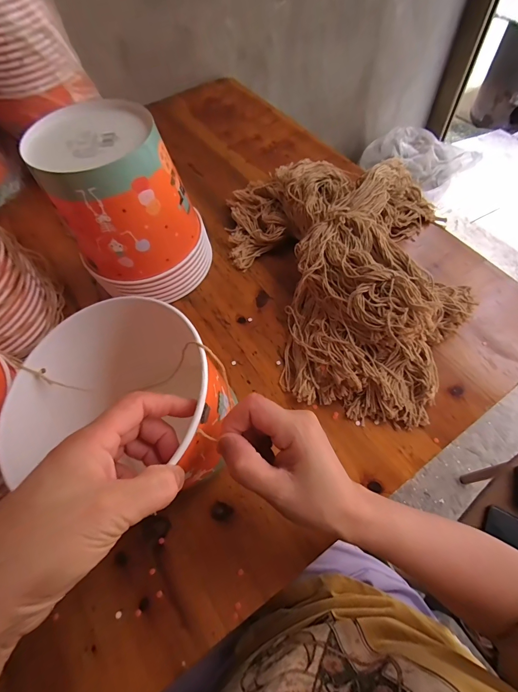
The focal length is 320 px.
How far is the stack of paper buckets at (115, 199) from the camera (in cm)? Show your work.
Edge pixels: (71, 105), (170, 303)
Actual size ≈ 27.4 cm
Apparent size = √((170 - 71)² + (303 - 105)²) = 221 px
Distance from the camera = focal length × actual size / apparent size = 320 × 27.4 / 221 = 39.7 cm
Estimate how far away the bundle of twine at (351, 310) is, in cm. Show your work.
Edge pixels: (394, 159), (394, 427)
Actual size ≈ 35.2 cm
Apparent size = 427 - 159 = 268 px
Distance from the camera = focal length × actual size / apparent size = 320 × 35.2 / 268 = 42.0 cm
